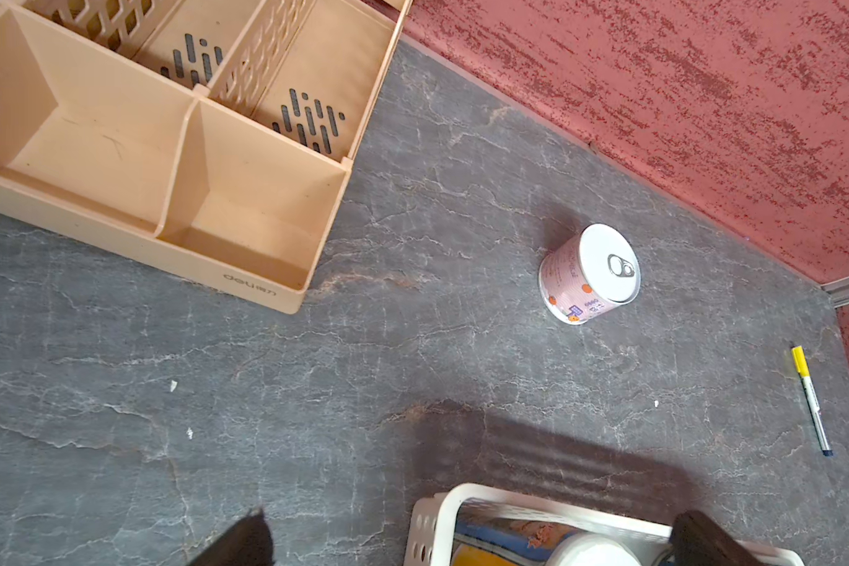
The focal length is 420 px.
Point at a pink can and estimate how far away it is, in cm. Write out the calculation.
Location: (589, 278)
Edges: (541, 294), (634, 253)
Apparent size = sqrt((634 - 541)**2 + (294 - 253)**2) = 102 px
Actual size ~ 9.6 cm
Distance from the camera = focal length * actual size / apparent size = 420 * 9.6 / 102 = 39.5 cm
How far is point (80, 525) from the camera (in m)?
0.217
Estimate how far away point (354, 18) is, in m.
0.414
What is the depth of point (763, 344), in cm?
58.0
